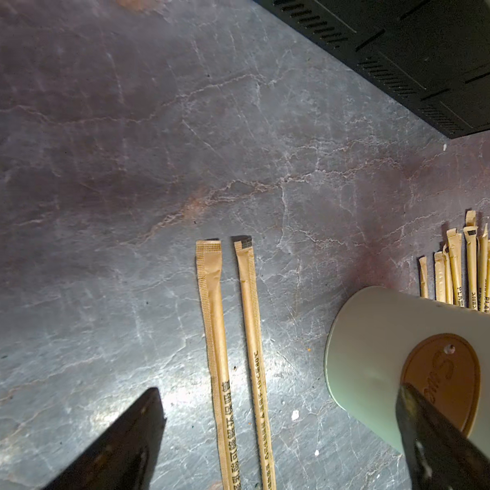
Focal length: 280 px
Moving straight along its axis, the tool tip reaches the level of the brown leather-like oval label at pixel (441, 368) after 0.044 meters.
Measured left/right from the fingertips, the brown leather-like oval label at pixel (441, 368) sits 0.090 meters right.
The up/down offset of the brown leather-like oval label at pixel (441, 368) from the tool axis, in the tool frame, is 0.038 meters down.
